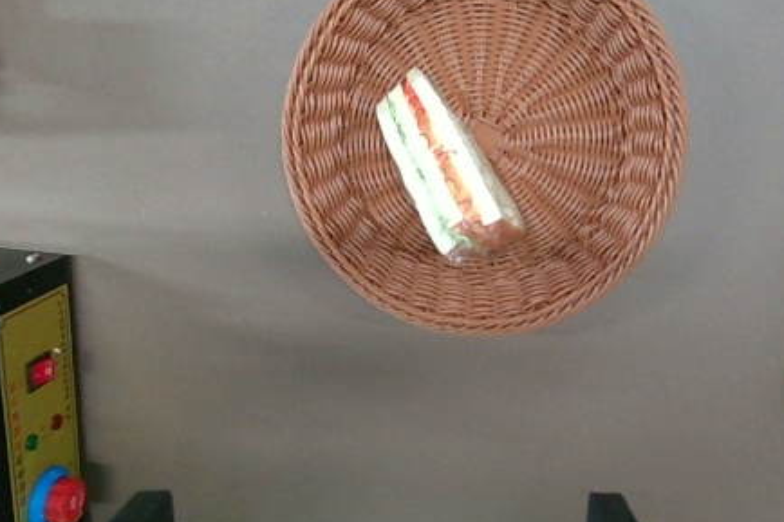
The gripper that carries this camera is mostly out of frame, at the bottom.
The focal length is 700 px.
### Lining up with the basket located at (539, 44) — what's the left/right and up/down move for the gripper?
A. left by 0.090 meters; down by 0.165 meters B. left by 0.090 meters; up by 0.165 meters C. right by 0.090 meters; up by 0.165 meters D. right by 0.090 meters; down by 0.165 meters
C. right by 0.090 meters; up by 0.165 meters

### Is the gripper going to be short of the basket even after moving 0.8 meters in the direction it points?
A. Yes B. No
B. No

